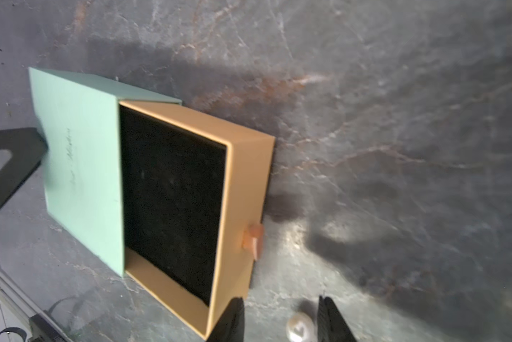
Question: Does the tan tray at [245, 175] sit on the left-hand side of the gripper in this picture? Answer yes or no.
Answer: Yes

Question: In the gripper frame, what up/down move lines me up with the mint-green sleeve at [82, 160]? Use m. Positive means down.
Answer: -0.038

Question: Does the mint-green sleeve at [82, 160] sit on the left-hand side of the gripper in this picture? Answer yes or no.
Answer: Yes

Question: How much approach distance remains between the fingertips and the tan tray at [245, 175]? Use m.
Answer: 0.023

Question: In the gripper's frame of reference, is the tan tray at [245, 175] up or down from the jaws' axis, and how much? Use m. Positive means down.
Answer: -0.045

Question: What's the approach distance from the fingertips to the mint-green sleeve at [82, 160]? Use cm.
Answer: 5.3

